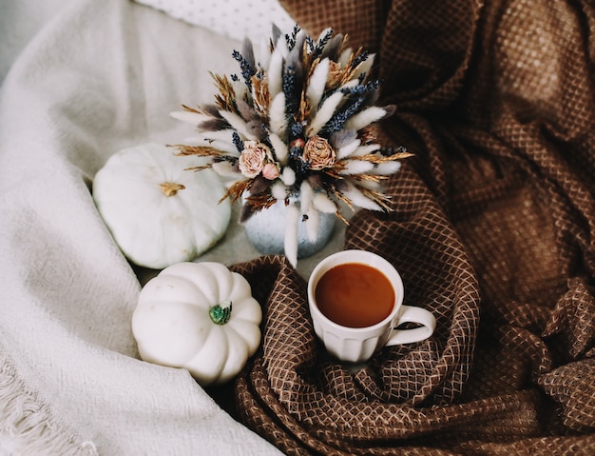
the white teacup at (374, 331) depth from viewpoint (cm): 73.9
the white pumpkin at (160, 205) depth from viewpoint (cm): 84.1
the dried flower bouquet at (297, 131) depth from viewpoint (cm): 73.4
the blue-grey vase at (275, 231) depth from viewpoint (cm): 85.3
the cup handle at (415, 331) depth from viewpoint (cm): 77.9
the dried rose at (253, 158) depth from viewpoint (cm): 73.1
